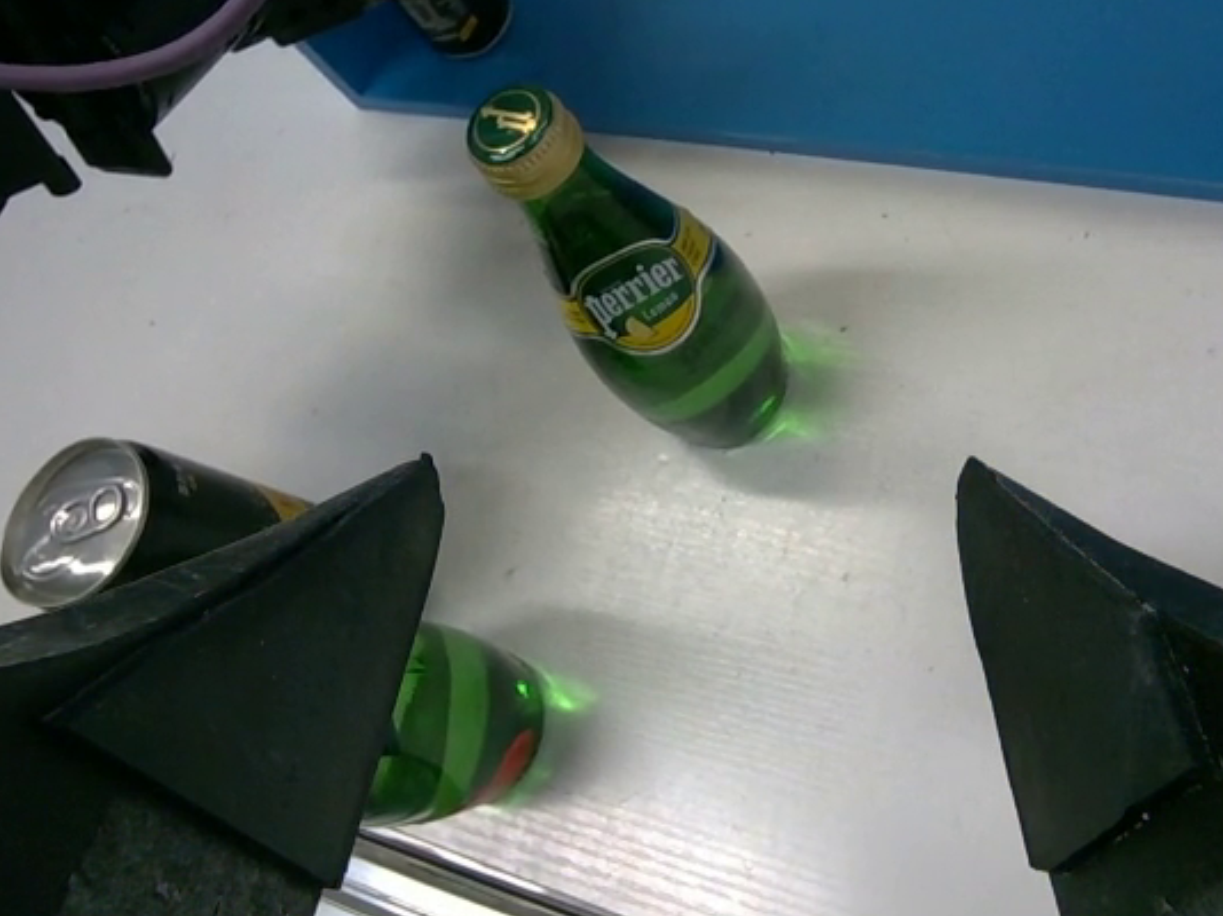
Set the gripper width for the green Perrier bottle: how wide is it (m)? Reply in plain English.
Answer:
roughly 0.055 meters
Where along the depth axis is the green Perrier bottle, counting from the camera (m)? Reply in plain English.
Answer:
About 0.279 meters from the camera.
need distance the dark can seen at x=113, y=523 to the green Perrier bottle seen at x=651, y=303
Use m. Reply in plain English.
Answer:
My estimate is 0.178 meters.
